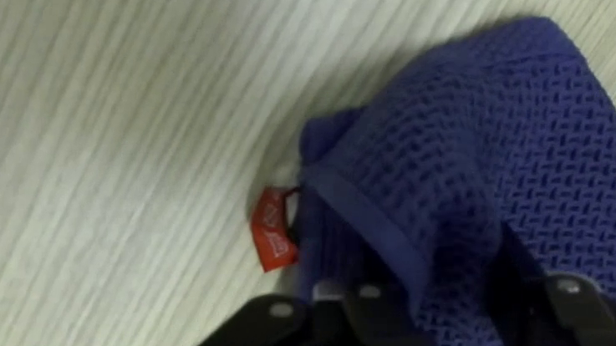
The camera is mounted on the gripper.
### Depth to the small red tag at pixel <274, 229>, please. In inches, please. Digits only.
7.3

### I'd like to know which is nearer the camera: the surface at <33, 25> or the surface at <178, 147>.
surface at <33, 25>

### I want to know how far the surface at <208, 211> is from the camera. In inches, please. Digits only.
7.1

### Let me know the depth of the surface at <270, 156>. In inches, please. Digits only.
7.1

